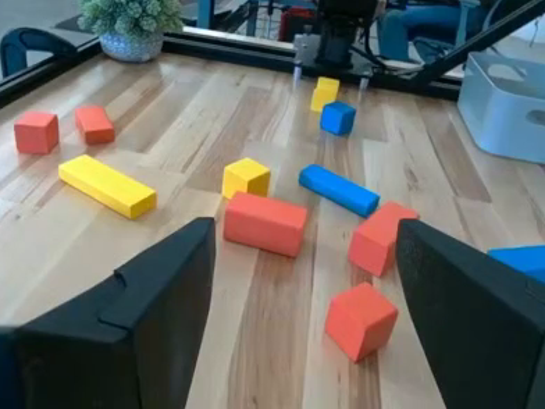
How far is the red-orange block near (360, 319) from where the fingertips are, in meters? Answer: Around 0.18 m to the red-orange block near (360, 319).
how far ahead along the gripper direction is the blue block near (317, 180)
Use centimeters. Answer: Roughly 30 cm.
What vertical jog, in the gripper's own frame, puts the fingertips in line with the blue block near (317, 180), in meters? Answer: Shift 0.11 m down.
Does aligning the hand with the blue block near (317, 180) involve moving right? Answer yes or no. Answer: yes
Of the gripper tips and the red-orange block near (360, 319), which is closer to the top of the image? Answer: The gripper tips are nearer the top of the image than the red-orange block near (360, 319).
